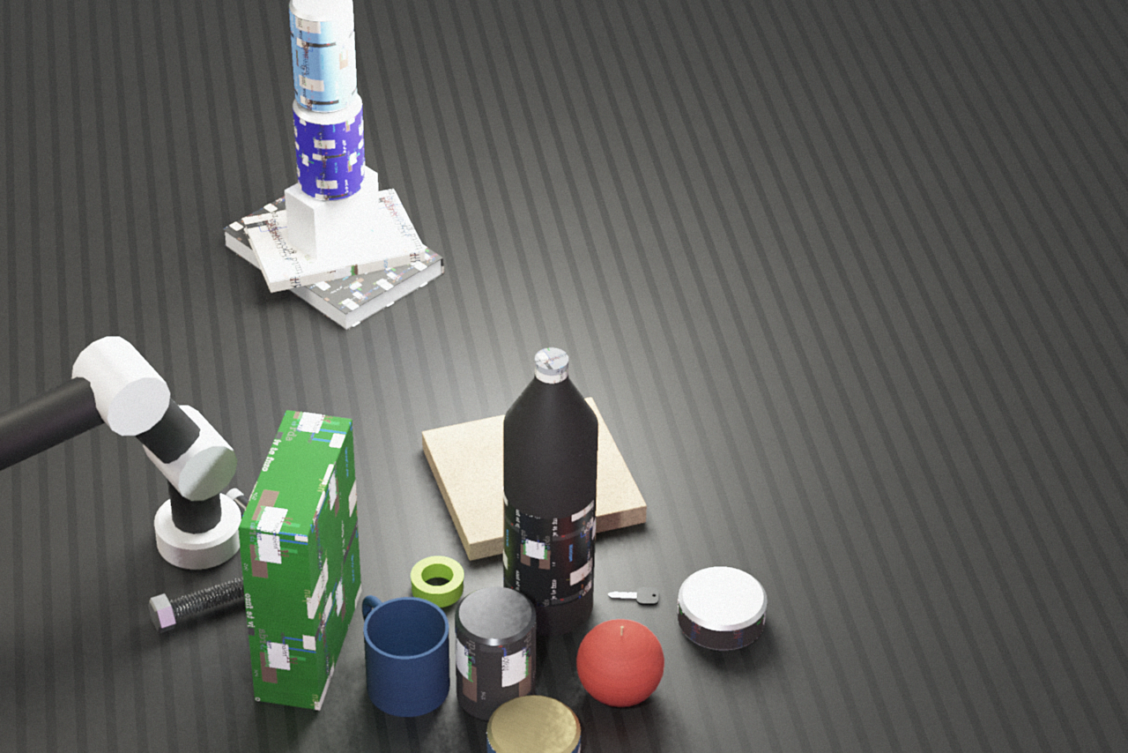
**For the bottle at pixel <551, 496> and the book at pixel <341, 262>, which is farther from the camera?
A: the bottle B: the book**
B

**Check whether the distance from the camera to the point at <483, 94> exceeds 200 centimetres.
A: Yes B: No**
A

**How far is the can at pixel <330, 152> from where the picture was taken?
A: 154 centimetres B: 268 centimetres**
B

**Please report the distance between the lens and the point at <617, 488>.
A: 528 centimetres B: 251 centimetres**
B

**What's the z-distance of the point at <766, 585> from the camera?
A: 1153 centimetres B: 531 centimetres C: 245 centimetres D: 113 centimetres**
C

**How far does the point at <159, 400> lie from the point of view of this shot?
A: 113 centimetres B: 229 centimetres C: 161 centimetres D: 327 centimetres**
B

